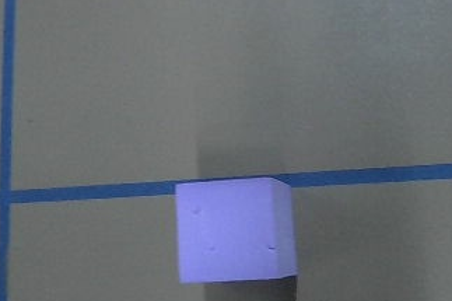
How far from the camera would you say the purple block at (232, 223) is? I'd say 39.0 cm.
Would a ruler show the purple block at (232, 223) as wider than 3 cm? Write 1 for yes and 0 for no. 1
